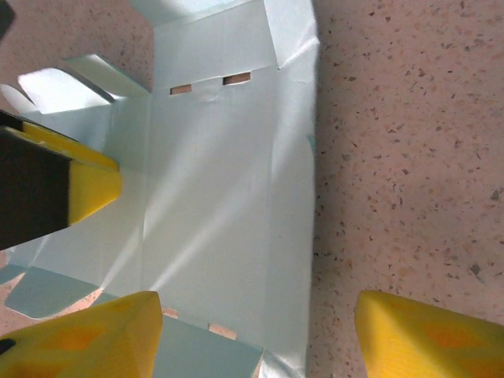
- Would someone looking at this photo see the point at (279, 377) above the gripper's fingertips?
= no
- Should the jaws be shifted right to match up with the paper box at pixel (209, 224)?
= no
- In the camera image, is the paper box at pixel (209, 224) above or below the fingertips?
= above
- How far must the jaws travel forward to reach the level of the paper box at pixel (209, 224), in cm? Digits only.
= 9.2
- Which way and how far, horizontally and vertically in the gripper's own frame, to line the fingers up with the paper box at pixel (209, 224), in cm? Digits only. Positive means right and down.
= -2.9, 2.9
